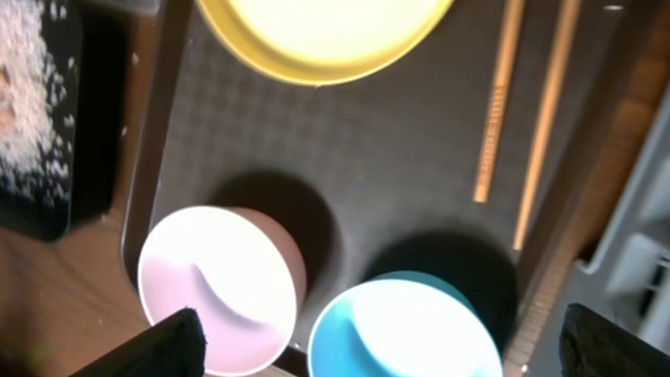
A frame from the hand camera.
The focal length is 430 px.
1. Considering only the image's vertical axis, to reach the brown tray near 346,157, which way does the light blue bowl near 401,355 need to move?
up
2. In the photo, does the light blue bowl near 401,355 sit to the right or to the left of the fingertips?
right
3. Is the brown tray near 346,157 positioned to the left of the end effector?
yes
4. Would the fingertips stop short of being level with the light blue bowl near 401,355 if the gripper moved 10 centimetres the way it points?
yes
